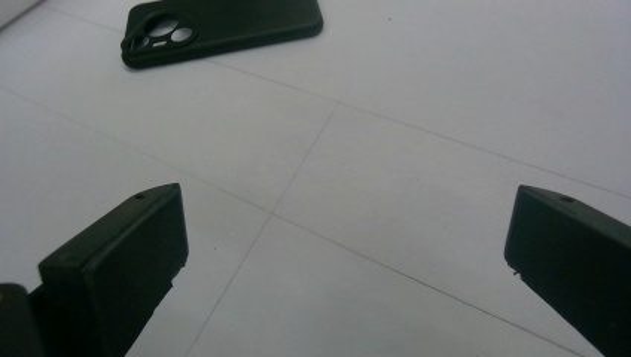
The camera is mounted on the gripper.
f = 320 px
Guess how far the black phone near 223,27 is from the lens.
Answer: 0.263m
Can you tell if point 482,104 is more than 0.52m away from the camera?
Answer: No
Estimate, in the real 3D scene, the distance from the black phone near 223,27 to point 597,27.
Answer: 0.285m
